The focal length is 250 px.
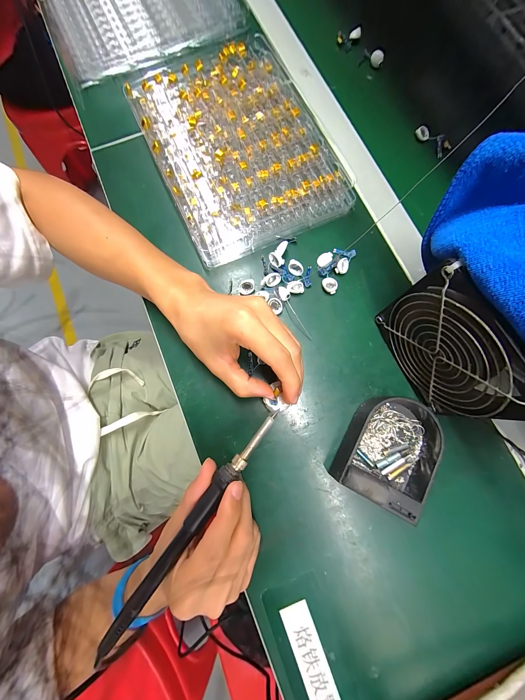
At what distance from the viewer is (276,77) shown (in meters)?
0.318

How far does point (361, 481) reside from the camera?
21.4 cm

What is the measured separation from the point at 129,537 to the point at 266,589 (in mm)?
291

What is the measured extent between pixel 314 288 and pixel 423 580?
30.8 cm

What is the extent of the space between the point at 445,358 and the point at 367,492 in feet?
0.432

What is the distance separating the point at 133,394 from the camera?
1.391 ft

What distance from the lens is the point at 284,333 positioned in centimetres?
20.2

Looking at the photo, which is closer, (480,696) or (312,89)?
(480,696)

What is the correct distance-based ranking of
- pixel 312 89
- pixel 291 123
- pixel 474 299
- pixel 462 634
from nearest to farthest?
pixel 474 299 → pixel 462 634 → pixel 291 123 → pixel 312 89

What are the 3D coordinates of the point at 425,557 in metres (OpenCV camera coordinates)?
(0.156, 0.198, 0.236)

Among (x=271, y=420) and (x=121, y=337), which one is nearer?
(x=271, y=420)

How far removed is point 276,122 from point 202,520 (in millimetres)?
441

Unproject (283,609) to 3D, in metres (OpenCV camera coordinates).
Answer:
(0.020, 0.240, 0.229)

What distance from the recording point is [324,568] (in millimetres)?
234

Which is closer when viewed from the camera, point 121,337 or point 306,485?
point 306,485

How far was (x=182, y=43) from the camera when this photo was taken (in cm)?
35.4

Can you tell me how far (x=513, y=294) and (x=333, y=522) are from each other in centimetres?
23.5

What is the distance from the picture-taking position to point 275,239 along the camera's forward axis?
29.6 cm

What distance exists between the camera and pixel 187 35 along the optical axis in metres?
0.362

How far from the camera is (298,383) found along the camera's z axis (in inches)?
7.82

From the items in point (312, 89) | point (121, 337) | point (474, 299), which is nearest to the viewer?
point (474, 299)

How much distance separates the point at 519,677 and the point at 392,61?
922 millimetres

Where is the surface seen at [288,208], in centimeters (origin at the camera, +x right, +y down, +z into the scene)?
(3.0, -16.4, 28.7)
